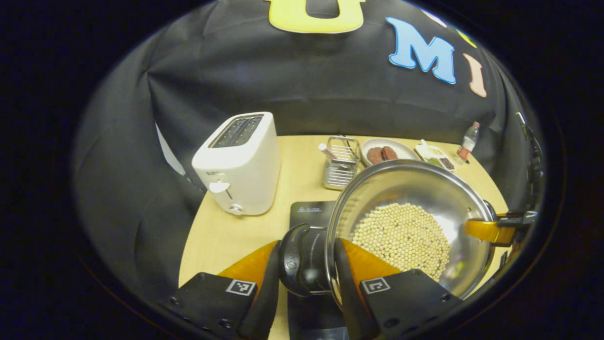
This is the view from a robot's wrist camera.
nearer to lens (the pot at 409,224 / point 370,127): the pot at 409,224
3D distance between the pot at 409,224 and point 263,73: 55 cm
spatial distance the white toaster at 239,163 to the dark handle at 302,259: 18 cm
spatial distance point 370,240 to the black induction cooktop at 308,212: 13 cm
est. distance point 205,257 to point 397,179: 42 cm
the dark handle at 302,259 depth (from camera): 11 cm
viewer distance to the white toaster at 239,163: 23 cm
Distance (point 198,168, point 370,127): 59 cm
